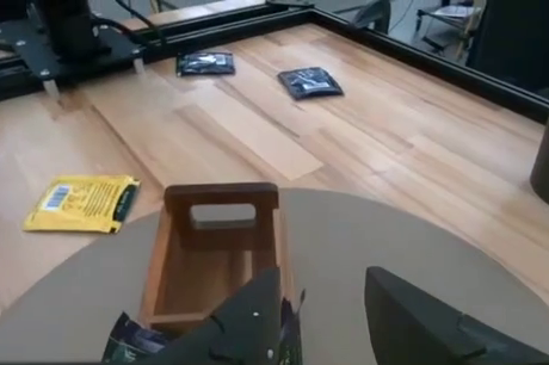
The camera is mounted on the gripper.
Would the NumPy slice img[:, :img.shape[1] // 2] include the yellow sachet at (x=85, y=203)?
yes
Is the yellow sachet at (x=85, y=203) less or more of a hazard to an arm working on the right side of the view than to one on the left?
less
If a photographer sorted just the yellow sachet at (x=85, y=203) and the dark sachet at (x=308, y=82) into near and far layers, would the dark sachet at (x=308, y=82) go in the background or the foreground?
the background
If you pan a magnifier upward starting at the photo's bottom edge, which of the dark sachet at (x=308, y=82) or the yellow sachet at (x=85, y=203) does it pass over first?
the yellow sachet
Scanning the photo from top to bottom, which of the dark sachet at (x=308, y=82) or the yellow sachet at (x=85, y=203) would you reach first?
the dark sachet
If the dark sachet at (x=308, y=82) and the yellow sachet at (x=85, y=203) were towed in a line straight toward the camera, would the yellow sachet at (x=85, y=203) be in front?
yes
